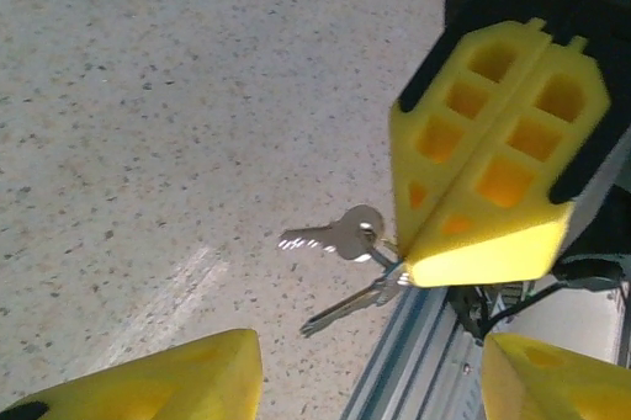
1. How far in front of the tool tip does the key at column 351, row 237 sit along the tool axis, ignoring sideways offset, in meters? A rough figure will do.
about 0.04 meters
